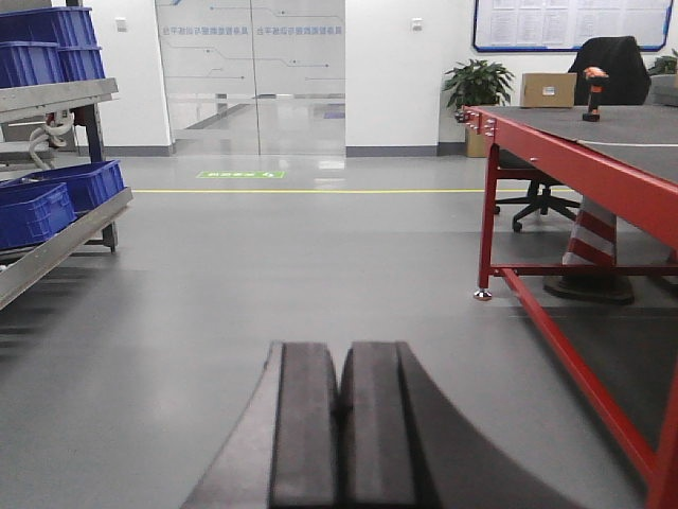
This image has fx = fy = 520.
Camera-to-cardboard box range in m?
2.41m
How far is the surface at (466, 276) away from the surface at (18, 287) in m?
1.84m
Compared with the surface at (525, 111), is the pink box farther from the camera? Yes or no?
no pink box visible
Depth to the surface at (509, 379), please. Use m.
1.73m
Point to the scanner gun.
(593, 92)
